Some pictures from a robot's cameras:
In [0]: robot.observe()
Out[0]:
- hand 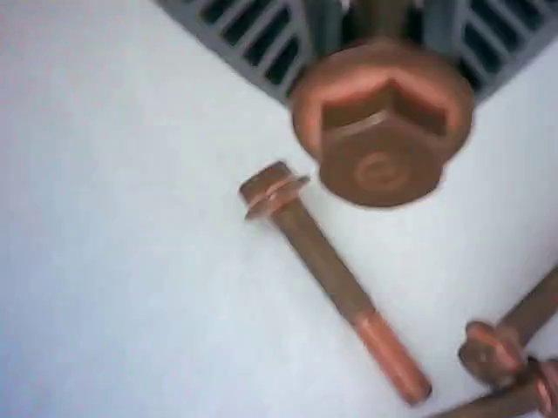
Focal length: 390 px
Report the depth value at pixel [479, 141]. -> 8.7 inches
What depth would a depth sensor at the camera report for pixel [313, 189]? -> 9.4 inches
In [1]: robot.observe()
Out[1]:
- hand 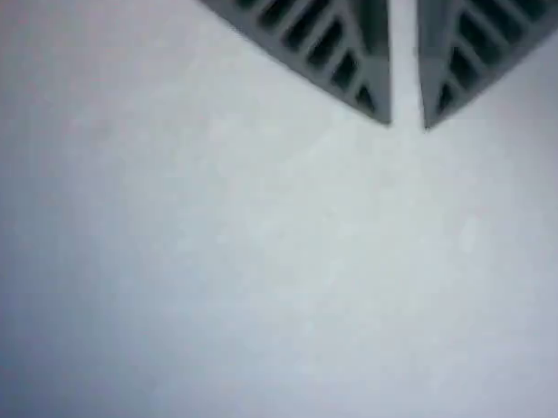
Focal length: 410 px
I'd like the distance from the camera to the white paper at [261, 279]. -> 7.4 inches
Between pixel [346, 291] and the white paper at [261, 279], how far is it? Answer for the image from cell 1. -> 1.5 inches
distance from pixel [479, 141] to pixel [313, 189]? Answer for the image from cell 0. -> 3.8 inches
